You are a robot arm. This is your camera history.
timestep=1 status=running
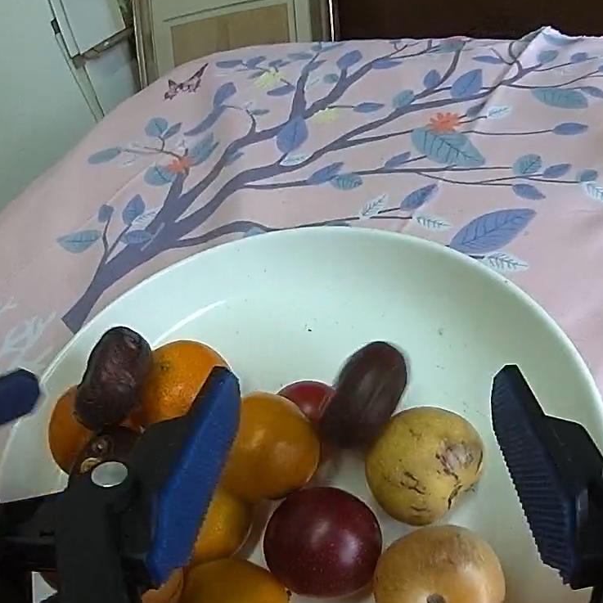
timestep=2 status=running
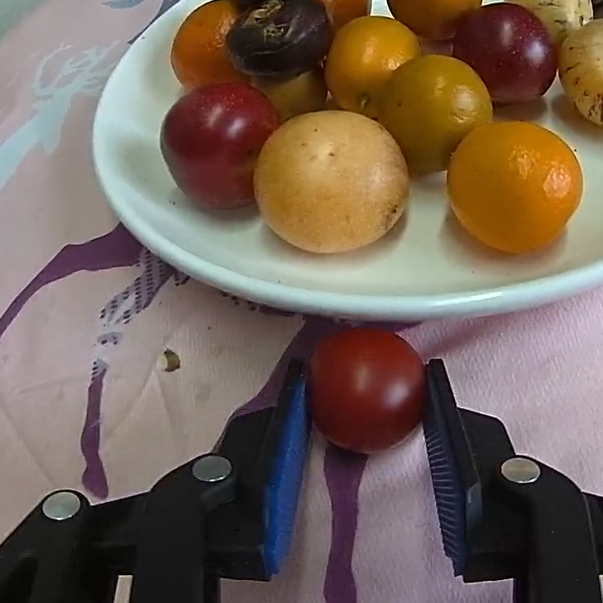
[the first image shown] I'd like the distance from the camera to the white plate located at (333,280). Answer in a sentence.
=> The white plate located at (333,280) has a depth from the camera of 246 mm.
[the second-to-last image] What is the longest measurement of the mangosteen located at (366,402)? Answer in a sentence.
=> The longest visible dimension of the mangosteen located at (366,402) is 41 mm.
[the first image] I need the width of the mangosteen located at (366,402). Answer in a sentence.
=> For the mangosteen located at (366,402), the width is 22 mm.
